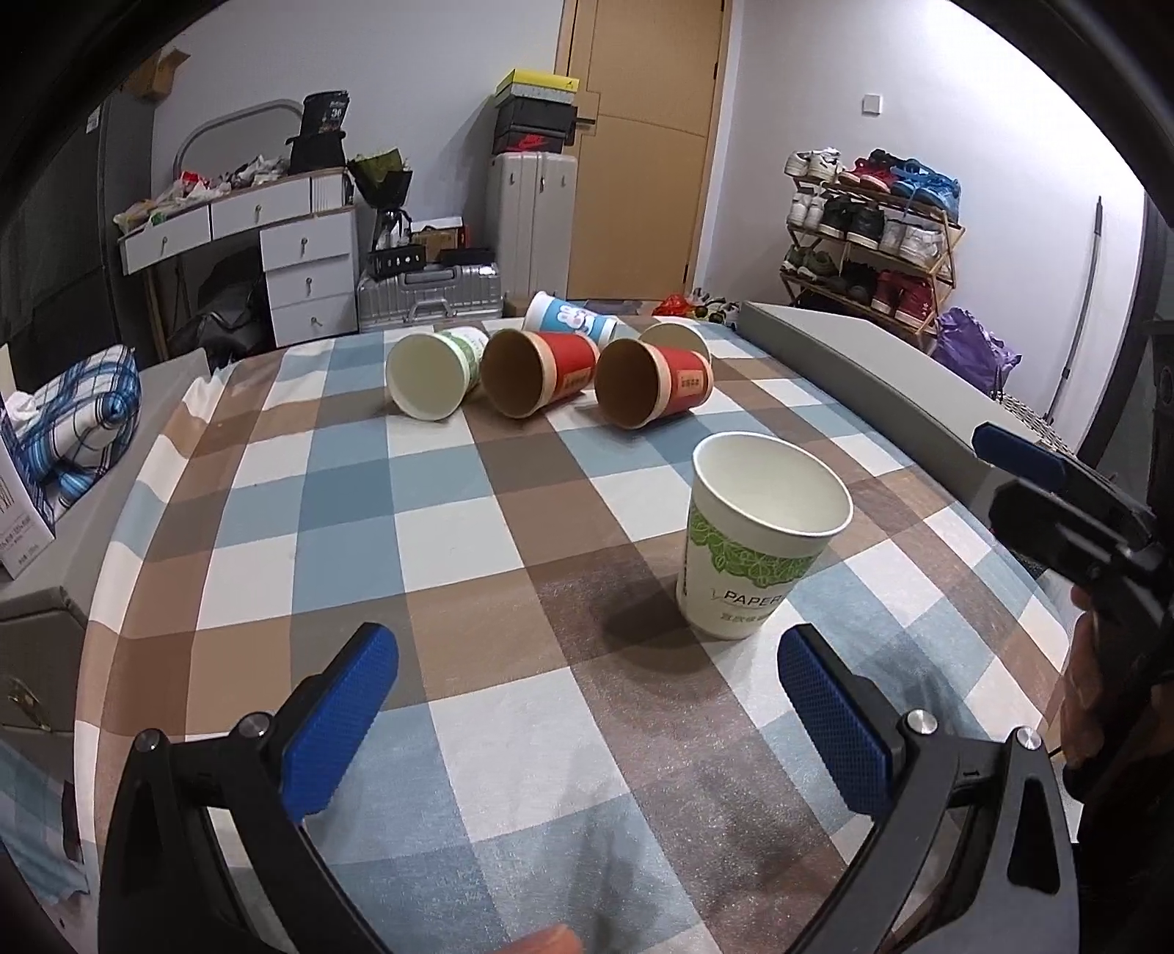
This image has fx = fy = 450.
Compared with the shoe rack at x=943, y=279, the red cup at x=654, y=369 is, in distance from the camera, closer.
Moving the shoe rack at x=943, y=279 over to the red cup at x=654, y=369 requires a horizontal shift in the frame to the left.
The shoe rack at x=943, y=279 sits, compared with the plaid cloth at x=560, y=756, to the right in the photo.
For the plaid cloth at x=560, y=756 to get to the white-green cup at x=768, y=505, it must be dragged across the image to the right.
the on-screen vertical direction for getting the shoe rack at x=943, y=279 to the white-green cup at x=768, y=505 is down
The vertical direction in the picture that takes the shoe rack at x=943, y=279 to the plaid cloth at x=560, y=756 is down.
